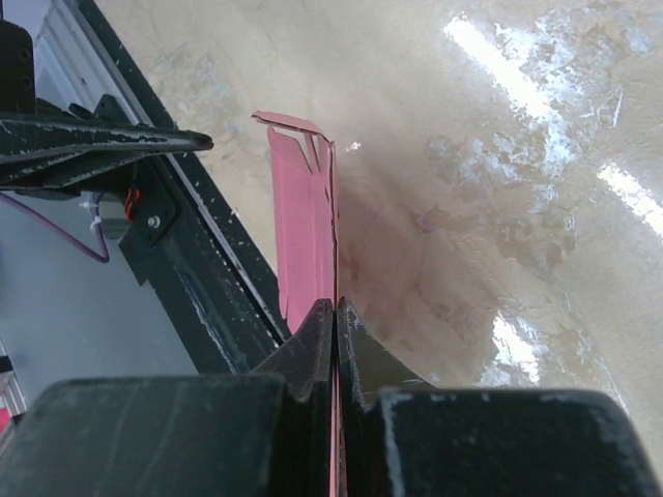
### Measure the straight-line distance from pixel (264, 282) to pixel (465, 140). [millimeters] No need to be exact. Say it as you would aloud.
two hundred twenty-two millimetres

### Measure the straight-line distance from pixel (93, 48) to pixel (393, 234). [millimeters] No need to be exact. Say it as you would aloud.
four hundred seventy-eight millimetres

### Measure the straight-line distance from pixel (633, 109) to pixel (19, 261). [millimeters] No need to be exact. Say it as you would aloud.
eight hundred twenty-six millimetres

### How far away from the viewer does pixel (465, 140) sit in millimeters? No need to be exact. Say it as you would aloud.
two hundred ninety-one millimetres

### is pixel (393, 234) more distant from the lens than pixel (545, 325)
yes

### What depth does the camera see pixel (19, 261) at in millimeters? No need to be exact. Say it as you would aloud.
six hundred sixty-three millimetres

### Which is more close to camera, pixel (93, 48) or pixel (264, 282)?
pixel (264, 282)

